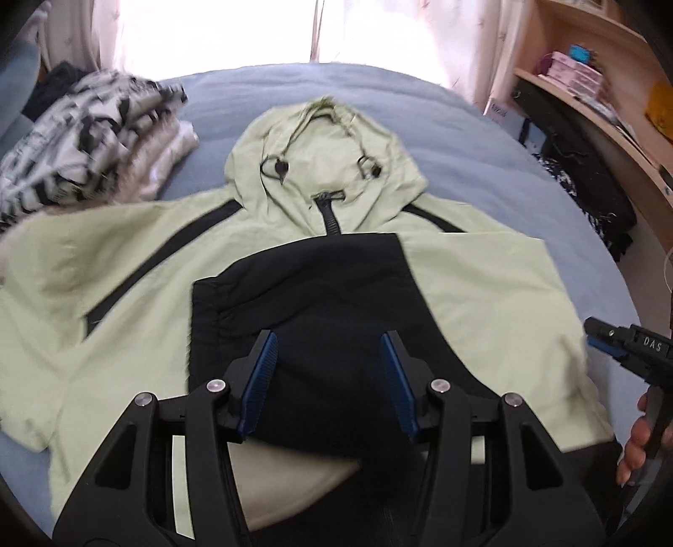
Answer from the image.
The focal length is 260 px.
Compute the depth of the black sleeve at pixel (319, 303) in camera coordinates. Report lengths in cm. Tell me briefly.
That's 22 centimeters.
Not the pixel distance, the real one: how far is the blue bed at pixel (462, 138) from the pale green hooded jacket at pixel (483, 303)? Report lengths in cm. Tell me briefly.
Somewhere around 45 centimeters.
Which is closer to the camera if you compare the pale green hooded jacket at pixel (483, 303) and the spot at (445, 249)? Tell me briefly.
The pale green hooded jacket at pixel (483, 303), I think.
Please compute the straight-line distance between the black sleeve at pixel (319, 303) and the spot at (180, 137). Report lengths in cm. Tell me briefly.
~34 centimeters
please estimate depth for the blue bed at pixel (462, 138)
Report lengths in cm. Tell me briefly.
I'd estimate 49 centimeters.
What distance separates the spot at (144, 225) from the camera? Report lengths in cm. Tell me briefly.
Close to 24 centimeters.
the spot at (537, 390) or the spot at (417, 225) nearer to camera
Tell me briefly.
Should be the spot at (537, 390).
